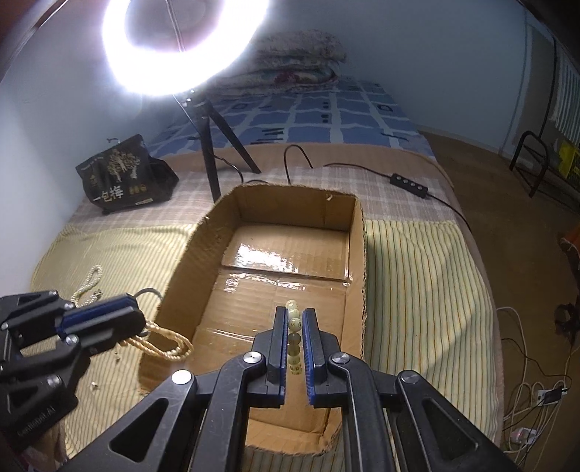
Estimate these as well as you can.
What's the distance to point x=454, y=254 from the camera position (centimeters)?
24.8 centimeters
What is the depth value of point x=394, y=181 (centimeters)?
36.2 centimeters
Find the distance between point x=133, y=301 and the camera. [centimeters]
11.0 centimeters
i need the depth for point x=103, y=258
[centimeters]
31.9 centimeters
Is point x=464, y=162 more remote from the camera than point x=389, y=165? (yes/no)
yes
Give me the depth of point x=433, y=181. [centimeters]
36.0 centimeters
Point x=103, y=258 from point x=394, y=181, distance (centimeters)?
55.1 centimeters
